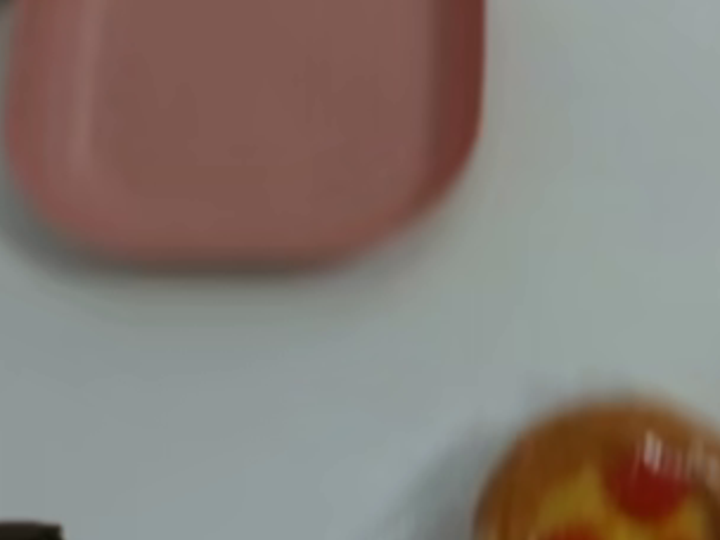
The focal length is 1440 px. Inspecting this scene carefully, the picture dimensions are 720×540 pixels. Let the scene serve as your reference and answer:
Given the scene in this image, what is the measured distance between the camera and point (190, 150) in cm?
45.7

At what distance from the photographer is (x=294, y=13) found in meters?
0.47

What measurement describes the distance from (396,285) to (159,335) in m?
0.07

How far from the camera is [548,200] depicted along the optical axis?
0.42 meters

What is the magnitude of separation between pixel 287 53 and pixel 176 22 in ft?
0.13

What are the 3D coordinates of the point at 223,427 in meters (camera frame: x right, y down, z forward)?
(-0.039, 0.045, 0.415)

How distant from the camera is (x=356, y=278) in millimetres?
425

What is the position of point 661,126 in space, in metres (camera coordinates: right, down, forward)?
(0.090, -0.043, 0.427)

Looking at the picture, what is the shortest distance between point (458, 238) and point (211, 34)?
114mm

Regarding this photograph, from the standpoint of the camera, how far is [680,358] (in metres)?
0.40

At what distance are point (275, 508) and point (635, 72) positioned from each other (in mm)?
169

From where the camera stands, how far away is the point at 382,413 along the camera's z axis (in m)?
0.41

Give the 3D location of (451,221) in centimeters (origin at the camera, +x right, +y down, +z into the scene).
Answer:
(2.7, -1.4, 42.7)

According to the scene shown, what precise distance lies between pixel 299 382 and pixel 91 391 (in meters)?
0.06

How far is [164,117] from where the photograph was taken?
1.519 feet

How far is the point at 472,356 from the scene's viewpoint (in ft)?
1.35

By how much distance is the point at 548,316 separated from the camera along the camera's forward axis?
1.348 ft

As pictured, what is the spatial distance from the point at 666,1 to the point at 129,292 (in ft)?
0.61
